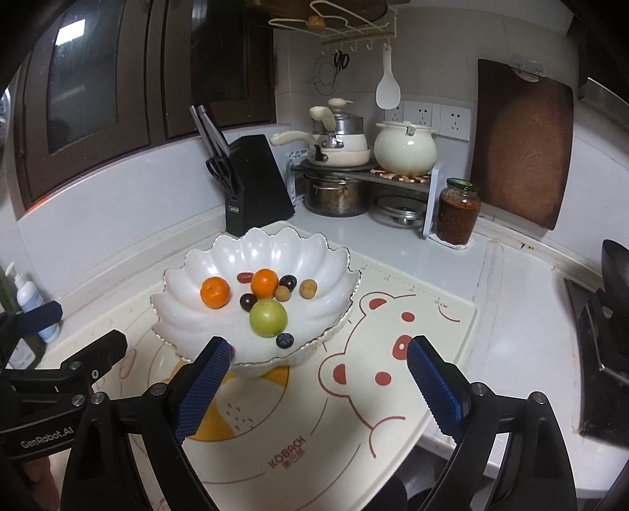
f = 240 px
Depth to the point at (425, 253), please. around 483 mm
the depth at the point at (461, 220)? around 464 mm
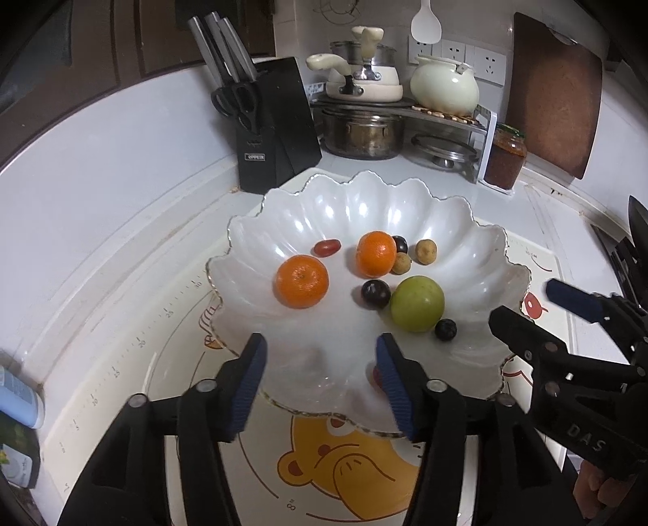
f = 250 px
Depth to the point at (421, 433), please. around 60 mm
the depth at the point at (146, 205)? around 297 mm
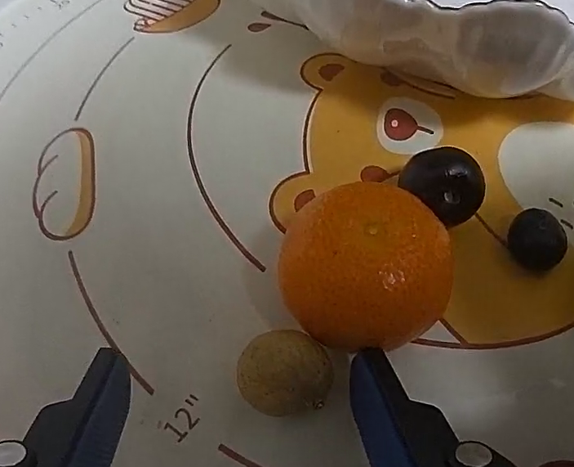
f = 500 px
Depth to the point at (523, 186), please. around 174 mm
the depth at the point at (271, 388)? around 115 mm
